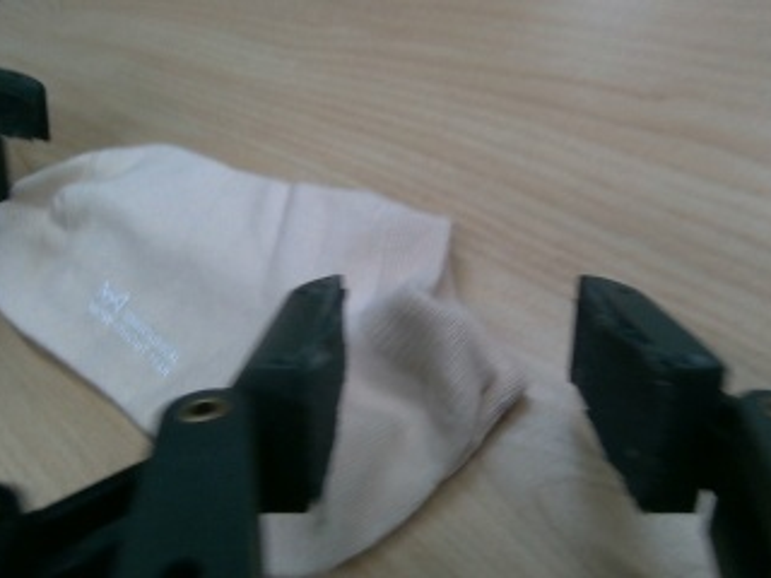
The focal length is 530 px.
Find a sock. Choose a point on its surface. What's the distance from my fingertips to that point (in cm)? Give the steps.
Where the fingertips would meet: pixel (459, 319), depth ≈ 11.2 cm
Sock: pixel (208, 290), depth ≈ 15.4 cm
Ahead = object depth - fingertip depth = 15.4 - 11.2 = 4.2 cm
Right of the fingertips ≈ -7.1 cm
Down from the fingertips ≈ -0.6 cm
Distance = sqrt(ahead^2 + right^2 + down^2) = sqrt(4.2^2 + (-7.1)^2 + (-0.6)^2) = 8.3 cm
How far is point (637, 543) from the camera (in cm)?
10.2
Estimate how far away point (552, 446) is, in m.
0.116
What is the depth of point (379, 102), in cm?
20.4
